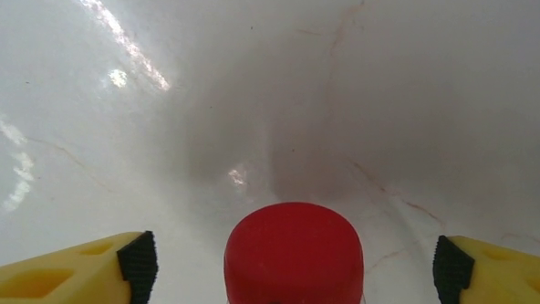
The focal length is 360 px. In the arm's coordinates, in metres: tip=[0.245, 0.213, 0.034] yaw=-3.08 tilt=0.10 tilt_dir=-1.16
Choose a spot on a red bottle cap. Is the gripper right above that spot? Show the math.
Red bottle cap: pixel (295, 267)
Spot straight below the gripper: (295, 249)
Gap right in the image: about 0.000 m
Gap up in the image: about 0.002 m
Image right, in the arm's axes = (cos(yaw), sin(yaw)) = (cos(-3.08), sin(-3.08)) = (-0.998, -0.062)
Image up, in the arm's axes = (-sin(yaw), cos(yaw)) = (0.062, -0.998)
Move = gap right * image right + gap up * image up = 0.000 * (-0.998, -0.062) + 0.002 * (0.062, -0.998) = (0.000, -0.002) m
Target = tip + move = (0.245, 0.213) + (0.000, -0.002) = (0.245, 0.211) m
Distance to move = sqrt(0.000^2 + (-0.002)^2) = 0.002 m
Lined up (within 0.02 m)? 0.002 < 0.02, so yes
